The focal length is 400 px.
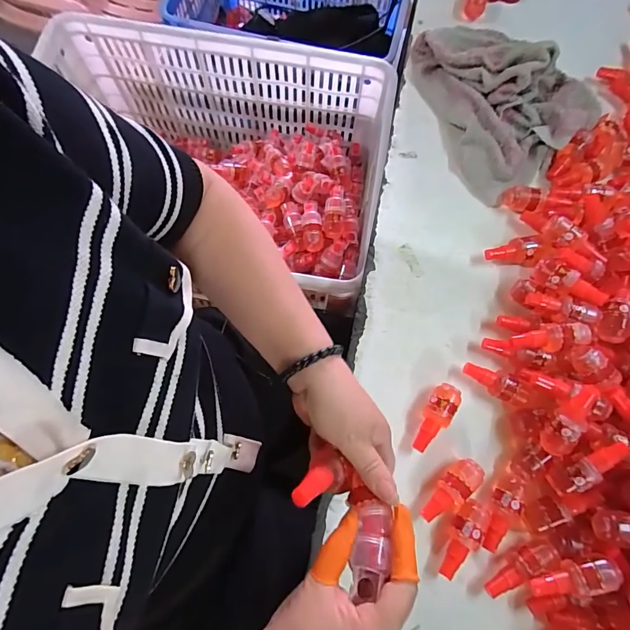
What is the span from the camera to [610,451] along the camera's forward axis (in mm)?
386

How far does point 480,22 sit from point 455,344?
20.46 inches

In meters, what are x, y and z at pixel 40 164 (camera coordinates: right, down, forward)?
(-0.133, -0.073, 0.195)

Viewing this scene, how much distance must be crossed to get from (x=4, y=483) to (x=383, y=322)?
1.254 feet

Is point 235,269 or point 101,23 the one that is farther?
point 101,23

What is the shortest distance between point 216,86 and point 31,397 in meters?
0.751

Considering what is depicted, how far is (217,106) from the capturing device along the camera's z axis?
2.680 feet

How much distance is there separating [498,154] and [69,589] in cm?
60.2

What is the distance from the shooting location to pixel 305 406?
348 mm

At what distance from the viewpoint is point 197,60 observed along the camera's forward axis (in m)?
0.728

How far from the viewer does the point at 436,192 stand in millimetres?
528

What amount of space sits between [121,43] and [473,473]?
0.885 m

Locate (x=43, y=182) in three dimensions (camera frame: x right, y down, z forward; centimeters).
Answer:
(-13.3, -6.5, 19.8)

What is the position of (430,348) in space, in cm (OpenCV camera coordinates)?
(13.6, 4.0, 47.3)

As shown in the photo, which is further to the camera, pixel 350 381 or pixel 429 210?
pixel 429 210

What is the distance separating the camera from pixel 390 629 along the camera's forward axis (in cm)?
26.7

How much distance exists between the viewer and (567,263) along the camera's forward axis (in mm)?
456

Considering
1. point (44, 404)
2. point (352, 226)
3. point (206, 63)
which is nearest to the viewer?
point (44, 404)

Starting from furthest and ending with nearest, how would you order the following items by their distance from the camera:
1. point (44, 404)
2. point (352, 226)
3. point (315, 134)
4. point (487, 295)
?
point (315, 134) > point (352, 226) > point (487, 295) > point (44, 404)

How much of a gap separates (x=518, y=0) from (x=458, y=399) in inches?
25.56

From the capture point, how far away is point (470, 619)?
1.303 ft

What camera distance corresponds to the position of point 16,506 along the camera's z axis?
19.0cm

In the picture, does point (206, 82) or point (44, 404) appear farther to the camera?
point (206, 82)
